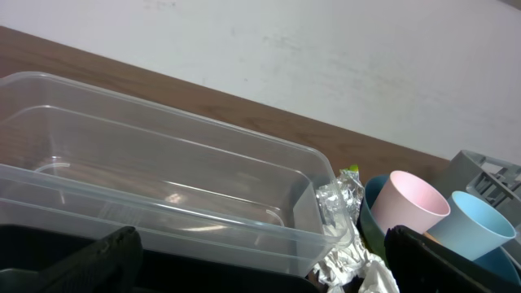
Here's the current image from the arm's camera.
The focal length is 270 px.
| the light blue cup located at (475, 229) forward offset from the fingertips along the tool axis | 16.6 centimeters. |
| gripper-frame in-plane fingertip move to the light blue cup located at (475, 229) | Right 25.2 centimeters; down 15.2 centimeters. |
